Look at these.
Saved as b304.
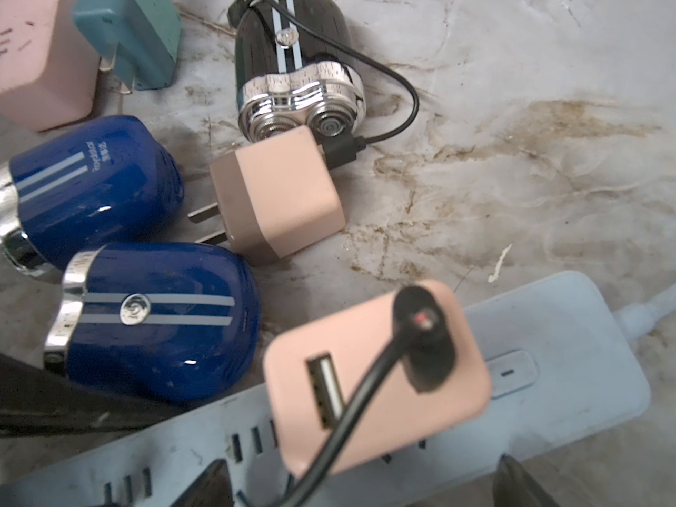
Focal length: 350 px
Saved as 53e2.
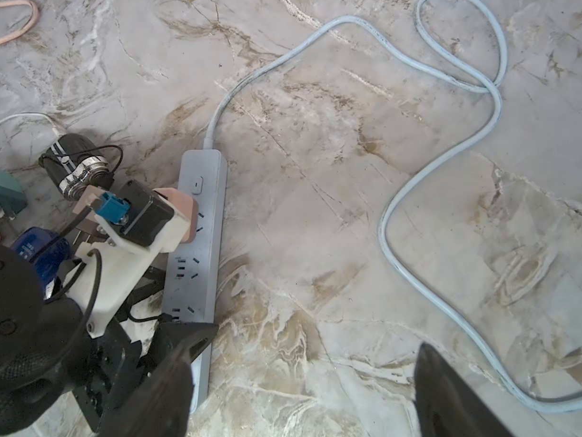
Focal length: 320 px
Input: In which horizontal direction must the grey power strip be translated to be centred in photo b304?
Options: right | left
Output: left
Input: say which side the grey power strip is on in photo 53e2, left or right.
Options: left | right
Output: left
